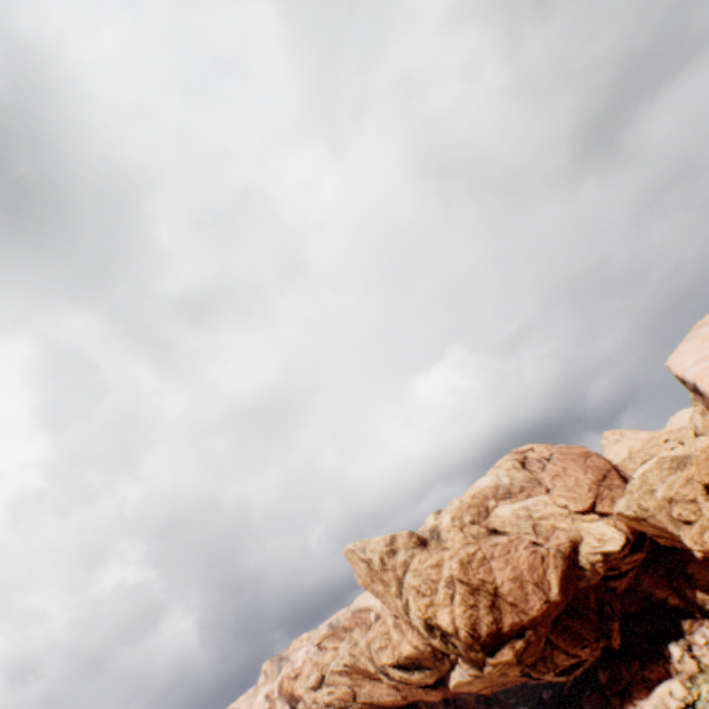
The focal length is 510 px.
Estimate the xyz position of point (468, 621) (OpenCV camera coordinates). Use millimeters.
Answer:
(15568, 36837, 68315)

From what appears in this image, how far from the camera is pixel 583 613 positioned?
75.7 meters

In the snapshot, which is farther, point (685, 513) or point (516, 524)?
point (516, 524)

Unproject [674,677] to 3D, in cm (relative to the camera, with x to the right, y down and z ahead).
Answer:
(4678, 4787, 7557)

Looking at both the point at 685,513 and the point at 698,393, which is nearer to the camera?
the point at 698,393

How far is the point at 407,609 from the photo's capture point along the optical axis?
7606 cm

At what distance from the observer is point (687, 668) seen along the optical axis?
76.0 metres

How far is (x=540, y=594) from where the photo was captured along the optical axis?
2723 inches

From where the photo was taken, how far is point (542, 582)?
6986cm

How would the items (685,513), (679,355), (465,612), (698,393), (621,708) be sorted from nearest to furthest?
(698,393), (679,355), (685,513), (465,612), (621,708)

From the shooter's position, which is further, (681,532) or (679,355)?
(681,532)

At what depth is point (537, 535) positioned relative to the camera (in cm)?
7771

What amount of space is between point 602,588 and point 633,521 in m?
12.3

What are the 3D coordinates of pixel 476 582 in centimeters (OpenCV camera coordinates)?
(1695, 3205, 7029)

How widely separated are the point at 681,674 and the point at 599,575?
1960cm

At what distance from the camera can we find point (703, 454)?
5702cm

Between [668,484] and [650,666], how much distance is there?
35.8 meters

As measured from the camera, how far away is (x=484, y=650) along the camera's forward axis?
6993 centimetres

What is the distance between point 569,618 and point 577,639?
9.33 ft

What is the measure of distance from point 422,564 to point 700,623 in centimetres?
4378

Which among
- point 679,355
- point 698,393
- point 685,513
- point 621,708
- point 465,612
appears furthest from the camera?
point 621,708

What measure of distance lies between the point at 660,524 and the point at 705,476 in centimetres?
1377

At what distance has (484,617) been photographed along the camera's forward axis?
225 ft
